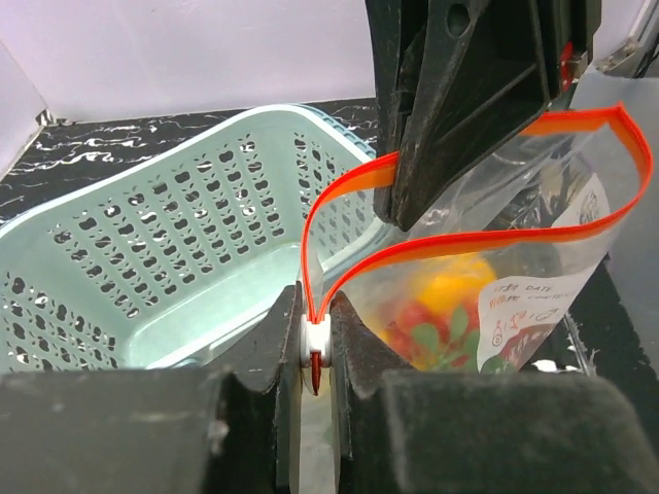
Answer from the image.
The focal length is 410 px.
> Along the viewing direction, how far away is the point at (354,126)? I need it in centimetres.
61.7 cm.
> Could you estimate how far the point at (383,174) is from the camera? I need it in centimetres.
16.3 cm.
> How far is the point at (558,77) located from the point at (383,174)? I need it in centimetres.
7.6 cm.
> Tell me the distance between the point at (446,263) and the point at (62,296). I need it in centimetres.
32.8 cm.
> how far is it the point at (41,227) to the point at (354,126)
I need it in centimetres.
44.0 cm.
